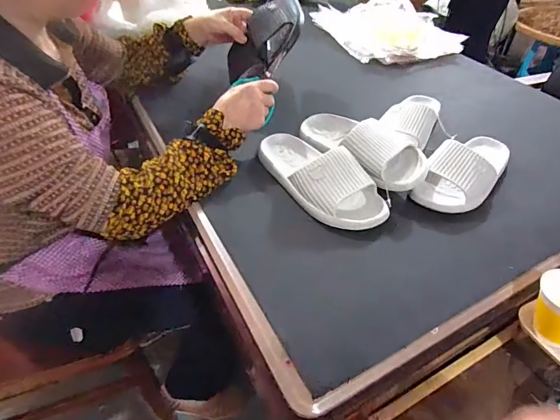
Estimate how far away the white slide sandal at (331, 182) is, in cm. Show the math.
Endpoints: (281, 133), (370, 229)
Actual size ≈ 21.5 cm
Apparent size = √((370 - 281)² + (229 - 133)²) = 131 px
Focal length ≈ 390 px
Distance from the camera = focal length · actual size / apparent size = 390 · 21.5 / 131 = 64.0 cm
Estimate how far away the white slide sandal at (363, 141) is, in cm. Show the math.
Endpoints: (314, 114), (420, 180)
Actual size ≈ 22.4 cm
Apparent size = √((420 - 314)² + (180 - 114)²) = 125 px
Distance from the camera = focal length · actual size / apparent size = 390 · 22.4 / 125 = 69.9 cm
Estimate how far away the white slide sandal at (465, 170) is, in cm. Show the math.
Endpoints: (484, 136), (443, 213)
Actual size ≈ 15.3 cm
Apparent size = √((484 - 443)² + (213 - 136)²) = 87 px
Distance from the camera = focal length · actual size / apparent size = 390 · 15.3 / 87 = 68.6 cm
